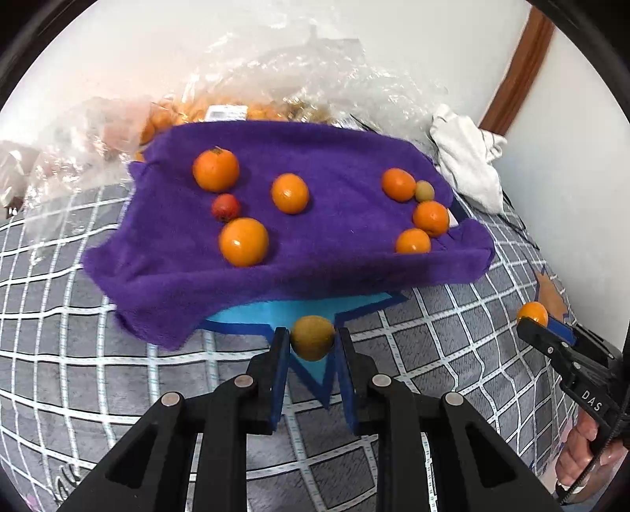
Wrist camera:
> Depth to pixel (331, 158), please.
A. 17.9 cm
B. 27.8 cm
B
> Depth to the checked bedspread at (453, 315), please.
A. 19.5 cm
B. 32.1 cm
A
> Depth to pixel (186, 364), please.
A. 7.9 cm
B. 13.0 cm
B
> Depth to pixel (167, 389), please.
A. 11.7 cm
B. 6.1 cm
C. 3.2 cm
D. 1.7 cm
A
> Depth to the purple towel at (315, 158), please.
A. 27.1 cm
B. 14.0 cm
A
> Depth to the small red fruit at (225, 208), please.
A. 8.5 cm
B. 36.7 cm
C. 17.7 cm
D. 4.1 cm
C
